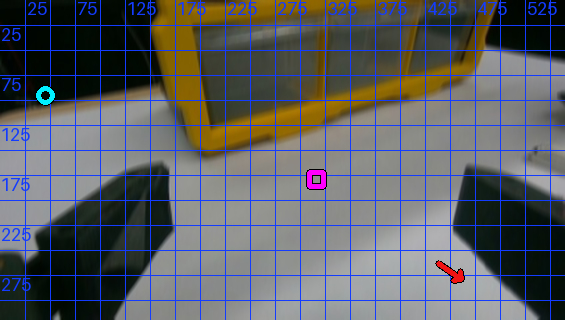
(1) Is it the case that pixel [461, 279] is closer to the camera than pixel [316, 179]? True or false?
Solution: true
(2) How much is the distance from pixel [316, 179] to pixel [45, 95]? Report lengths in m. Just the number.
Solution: 1.429
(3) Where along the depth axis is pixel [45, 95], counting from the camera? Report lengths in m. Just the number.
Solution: 1.197
